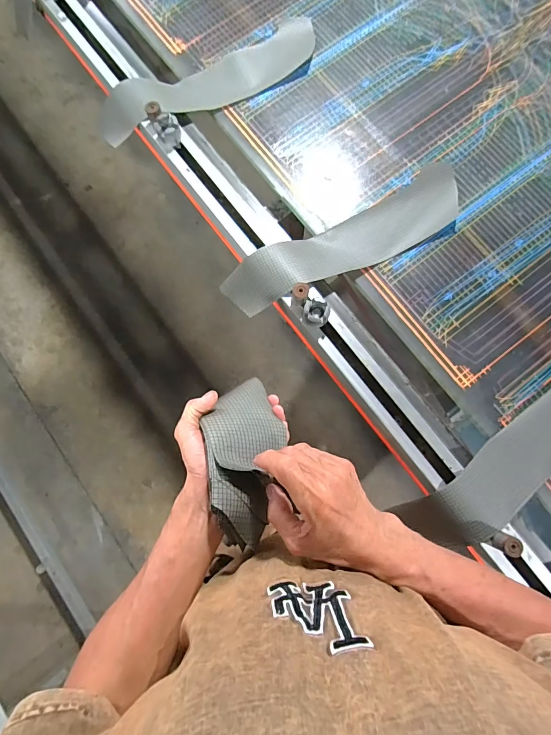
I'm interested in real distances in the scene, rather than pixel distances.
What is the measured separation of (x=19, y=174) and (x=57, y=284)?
0.423 metres

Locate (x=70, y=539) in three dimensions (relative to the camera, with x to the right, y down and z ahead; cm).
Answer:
(-65.0, 54.7, 114.7)

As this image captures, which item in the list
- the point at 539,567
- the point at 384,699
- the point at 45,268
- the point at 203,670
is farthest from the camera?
the point at 45,268

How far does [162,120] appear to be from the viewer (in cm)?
56.0

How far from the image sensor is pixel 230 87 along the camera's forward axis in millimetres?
623

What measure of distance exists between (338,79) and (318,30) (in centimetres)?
10.2

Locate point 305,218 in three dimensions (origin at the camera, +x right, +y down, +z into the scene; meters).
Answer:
(0.049, -0.243, 0.590)

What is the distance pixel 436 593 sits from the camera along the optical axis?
303 mm

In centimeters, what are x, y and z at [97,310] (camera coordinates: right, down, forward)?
(-62.6, -20.0, 127.0)

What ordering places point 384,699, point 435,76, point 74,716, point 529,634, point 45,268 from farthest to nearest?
point 45,268 → point 435,76 → point 529,634 → point 74,716 → point 384,699

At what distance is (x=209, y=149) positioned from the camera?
0.605 meters

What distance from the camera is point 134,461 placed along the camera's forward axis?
3.972ft

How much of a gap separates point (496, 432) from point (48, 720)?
0.575 metres

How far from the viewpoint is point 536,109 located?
618mm

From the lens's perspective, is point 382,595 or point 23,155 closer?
point 382,595

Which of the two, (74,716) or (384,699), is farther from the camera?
(74,716)

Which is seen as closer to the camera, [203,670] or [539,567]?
[203,670]

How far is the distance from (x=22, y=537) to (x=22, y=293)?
80.0 cm

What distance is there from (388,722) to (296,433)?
3.448 feet

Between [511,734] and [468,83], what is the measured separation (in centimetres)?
83.6

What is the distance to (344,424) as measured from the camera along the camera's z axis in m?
1.215

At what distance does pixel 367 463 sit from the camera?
1.203 meters

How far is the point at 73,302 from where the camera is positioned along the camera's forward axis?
1.277 metres
